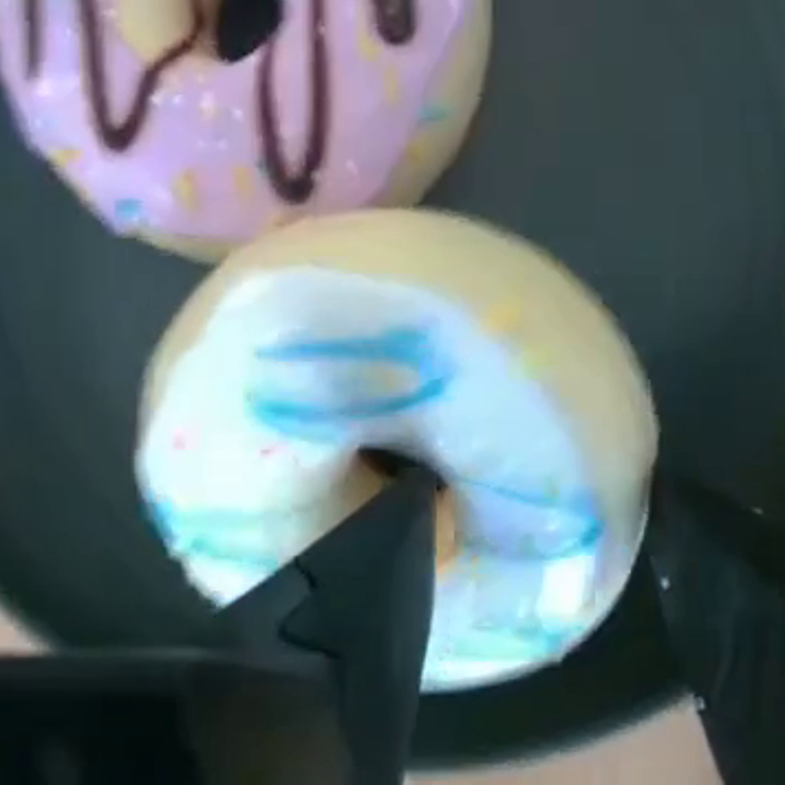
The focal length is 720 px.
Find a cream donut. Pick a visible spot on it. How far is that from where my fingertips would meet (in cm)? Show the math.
Where the fingertips would meet: pixel (563, 507), depth ≈ 10.9 cm
Cream donut: pixel (389, 331), depth ≈ 9.2 cm
Ahead = object depth − fingertip depth = 9.2 − 10.9 = -1.7 cm
Right of the fingertips ≈ -2.4 cm
Down from the fingertips ≈ -2.5 cm
Straight-line distance = √(ahead² + right² + down²) = √((-1.7)² + (-2.4)² + (-2.5)²) = 3.9 cm
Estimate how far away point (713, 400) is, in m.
0.142
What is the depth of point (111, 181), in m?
0.116
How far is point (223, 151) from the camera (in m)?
0.113
